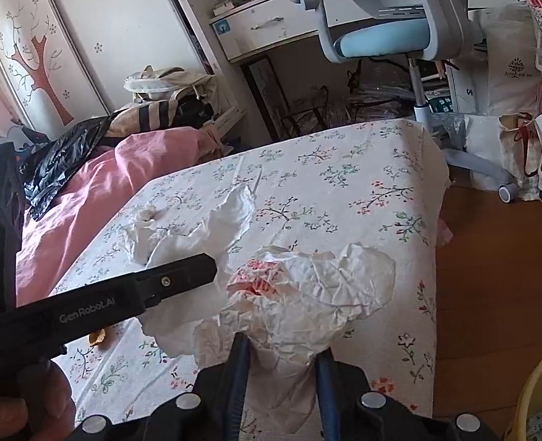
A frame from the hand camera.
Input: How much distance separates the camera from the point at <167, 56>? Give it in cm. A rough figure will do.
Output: 115 cm
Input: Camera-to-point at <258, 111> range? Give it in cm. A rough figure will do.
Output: 139 cm
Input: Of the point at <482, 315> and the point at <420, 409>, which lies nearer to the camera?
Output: The point at <420, 409>
